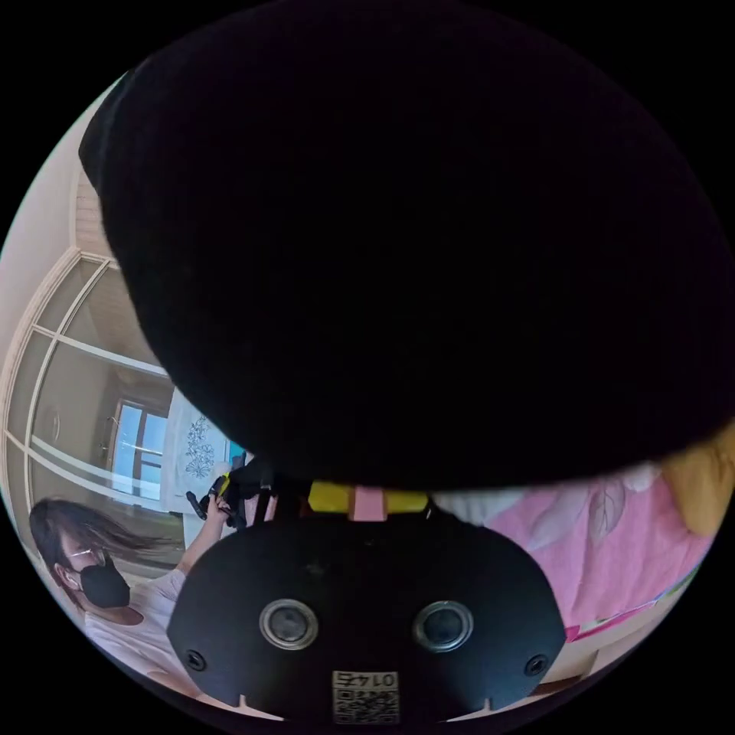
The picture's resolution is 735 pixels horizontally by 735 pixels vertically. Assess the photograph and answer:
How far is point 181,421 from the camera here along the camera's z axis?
116.3cm

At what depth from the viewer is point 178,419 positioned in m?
1.154

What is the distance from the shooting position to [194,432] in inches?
47.12
